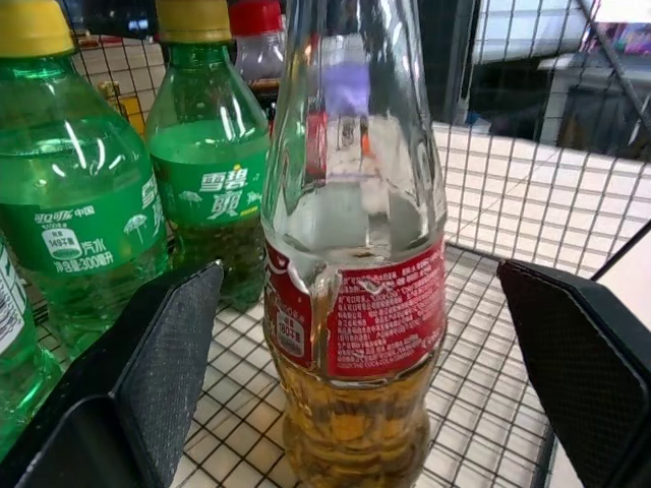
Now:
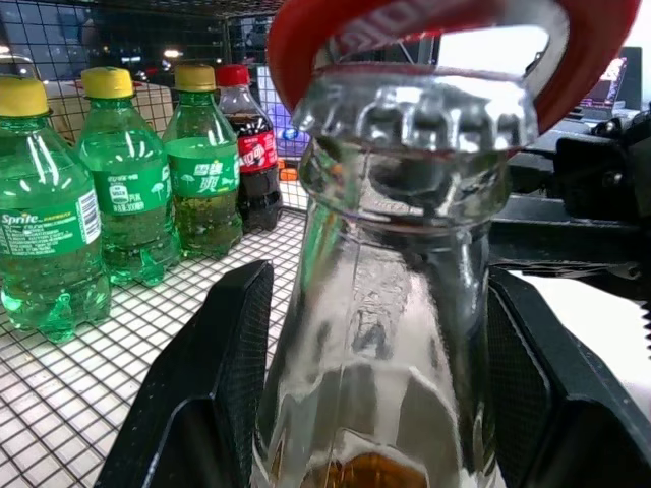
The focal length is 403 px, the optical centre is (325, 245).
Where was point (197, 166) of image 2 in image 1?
[206, 177]
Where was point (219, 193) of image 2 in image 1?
[243, 217]
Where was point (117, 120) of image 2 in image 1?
[46, 101]
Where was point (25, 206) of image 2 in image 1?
out of view
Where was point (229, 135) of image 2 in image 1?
[255, 118]
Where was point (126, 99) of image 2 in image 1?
[60, 58]
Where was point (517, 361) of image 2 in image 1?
on the gripper
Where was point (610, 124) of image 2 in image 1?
out of view
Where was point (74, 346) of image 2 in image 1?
out of view
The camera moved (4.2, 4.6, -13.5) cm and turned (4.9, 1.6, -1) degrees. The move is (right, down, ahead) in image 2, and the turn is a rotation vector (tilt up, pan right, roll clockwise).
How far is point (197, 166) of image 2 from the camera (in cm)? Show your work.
Match in image 1: (206, 177)
Lens distortion: small
Without the rotation = (206, 177) rotated by (-4.9, -1.6, 1) degrees = (196, 209)
Parallax in y = 209 - 166 = 43 px
Pixels from centre = 209 - 245 = -36 px
Depth = (focal length * move down - pixels from centre * move ahead) / parallax = (403 * 4.6 - (-36) * (-13.5)) / 43 = (1853.8 - 486) / 43 = 1367.8 / 43 = 31.8 cm
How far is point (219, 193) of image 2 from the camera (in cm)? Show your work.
Match in image 1: (243, 217)
Lens distortion: small
Without the rotation = (243, 217) rotated by (-4.9, -1.6, 1) degrees = (232, 250)
Parallax in y = 250 - 193 = 57 px
Pixels from centre = 250 - 245 = 5 px
Depth = (focal length * move down - pixels from centre * move ahead) / parallax = (403 * 4.6 - 5 * (-13.5)) / 57 = (1853.8 - (-67.5)) / 57 = 1921.3 / 57 = 33.7 cm
